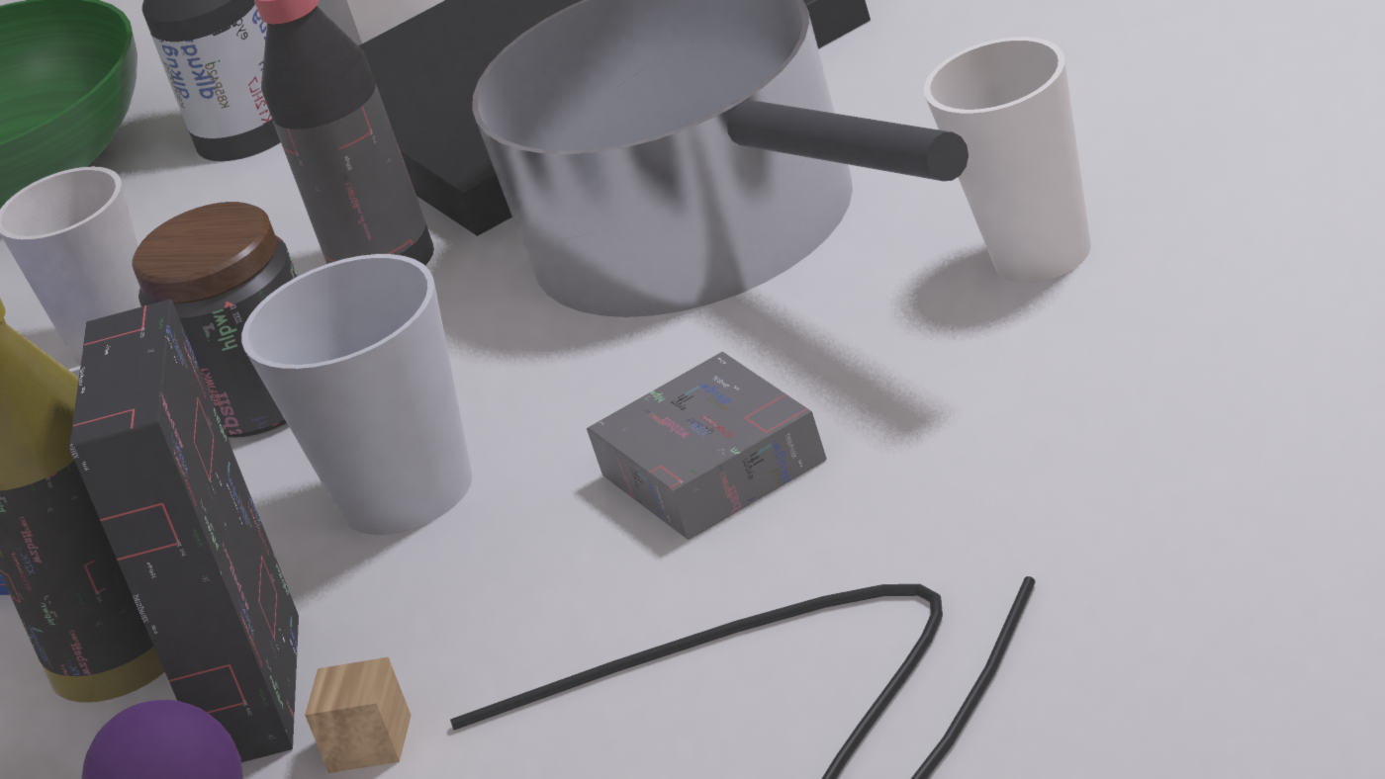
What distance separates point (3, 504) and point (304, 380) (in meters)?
0.145

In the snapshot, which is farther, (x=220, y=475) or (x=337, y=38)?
(x=337, y=38)

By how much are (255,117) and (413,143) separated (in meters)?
0.130

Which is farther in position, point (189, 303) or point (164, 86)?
point (164, 86)

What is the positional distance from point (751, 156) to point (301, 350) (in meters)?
0.233

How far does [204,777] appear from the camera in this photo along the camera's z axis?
1.716m

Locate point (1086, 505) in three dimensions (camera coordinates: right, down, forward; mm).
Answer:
(168, 50, 1784)

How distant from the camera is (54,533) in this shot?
1818 mm

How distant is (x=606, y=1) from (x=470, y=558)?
0.354 metres

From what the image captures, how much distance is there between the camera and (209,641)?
5.780 feet

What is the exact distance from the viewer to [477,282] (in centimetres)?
208.9

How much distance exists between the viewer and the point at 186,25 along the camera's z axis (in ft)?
7.315

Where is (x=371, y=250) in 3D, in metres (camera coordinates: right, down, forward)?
(-0.161, -0.070, 2.098)

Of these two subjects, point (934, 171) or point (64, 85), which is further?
point (64, 85)

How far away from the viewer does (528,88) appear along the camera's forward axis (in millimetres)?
2094

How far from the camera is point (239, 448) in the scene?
2.017 m

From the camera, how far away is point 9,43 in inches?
93.69
